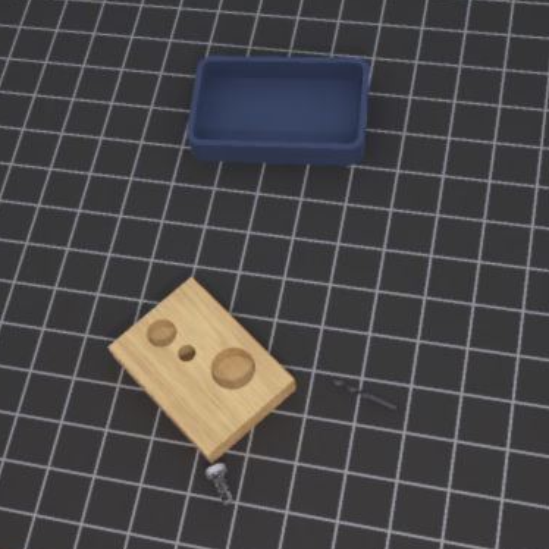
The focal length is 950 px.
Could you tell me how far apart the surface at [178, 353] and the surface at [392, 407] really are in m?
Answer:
0.201
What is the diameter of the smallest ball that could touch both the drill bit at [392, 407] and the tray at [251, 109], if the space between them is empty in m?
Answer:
0.230
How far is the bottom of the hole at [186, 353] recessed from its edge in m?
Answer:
0.022
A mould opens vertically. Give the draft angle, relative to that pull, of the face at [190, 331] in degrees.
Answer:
90
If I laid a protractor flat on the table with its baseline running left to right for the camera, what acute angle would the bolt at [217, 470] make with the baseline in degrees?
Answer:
68
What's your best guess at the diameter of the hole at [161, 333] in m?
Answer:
0.029
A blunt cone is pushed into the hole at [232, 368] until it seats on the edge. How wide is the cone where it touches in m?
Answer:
0.041
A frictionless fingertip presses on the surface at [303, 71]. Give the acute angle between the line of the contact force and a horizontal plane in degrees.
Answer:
1
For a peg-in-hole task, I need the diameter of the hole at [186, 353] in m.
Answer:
0.017
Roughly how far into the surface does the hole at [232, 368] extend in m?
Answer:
0.023
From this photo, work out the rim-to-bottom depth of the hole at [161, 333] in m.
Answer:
0.018
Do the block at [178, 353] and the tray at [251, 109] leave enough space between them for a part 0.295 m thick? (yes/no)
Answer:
no
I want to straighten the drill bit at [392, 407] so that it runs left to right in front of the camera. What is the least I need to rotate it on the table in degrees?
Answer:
27
